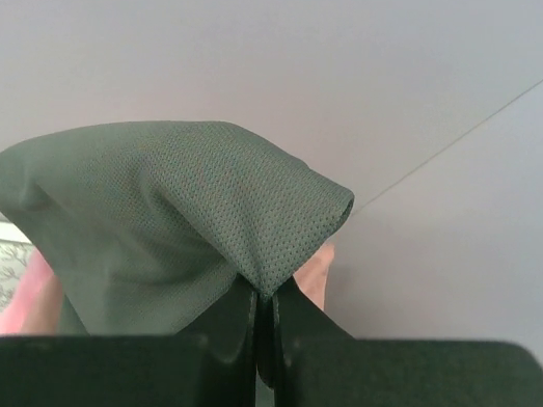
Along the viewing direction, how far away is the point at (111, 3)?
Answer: The depth is 9.7 inches.
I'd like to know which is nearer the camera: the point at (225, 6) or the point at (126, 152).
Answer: the point at (126, 152)
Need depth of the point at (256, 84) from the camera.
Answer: About 12.1 inches.
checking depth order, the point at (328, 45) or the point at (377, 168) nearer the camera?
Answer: The point at (328, 45).
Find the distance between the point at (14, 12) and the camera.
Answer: The camera is 9.8 inches from the point at (14, 12).
